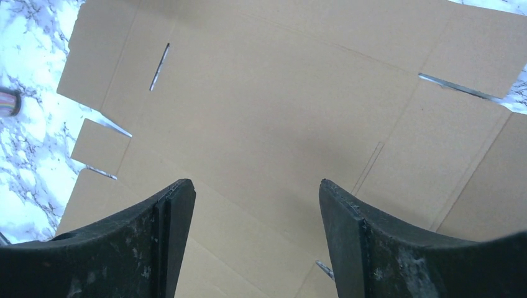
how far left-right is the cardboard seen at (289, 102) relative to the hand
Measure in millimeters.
29 mm to the right.
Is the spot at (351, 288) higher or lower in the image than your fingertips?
Lower.
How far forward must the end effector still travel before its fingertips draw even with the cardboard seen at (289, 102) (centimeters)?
About 12.1 cm.
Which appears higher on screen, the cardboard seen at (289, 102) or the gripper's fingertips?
The cardboard seen at (289, 102).
